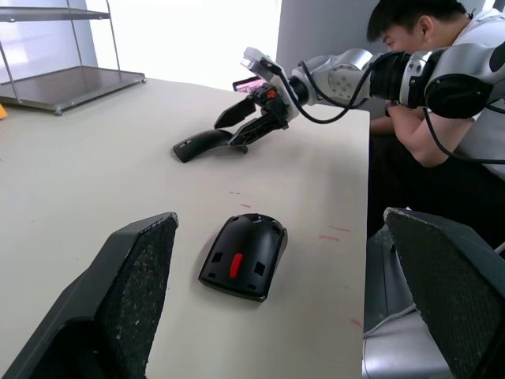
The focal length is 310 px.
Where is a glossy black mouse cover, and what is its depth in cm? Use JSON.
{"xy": [245, 256], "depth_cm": 25.0}
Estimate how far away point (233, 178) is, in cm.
41.3
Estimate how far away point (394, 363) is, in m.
0.421
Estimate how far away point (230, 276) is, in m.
0.239
